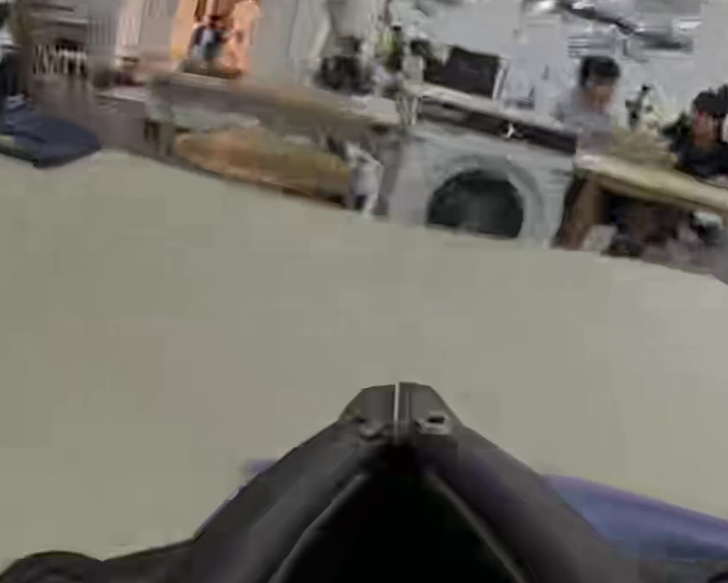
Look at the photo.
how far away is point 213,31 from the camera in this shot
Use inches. ~123.8 inches.
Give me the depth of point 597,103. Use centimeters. ~217.5 centimeters.
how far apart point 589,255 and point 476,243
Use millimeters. ~345 millimeters.
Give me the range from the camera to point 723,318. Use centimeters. ~95.5 centimeters.
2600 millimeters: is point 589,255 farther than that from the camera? No.
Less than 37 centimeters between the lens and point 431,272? No.
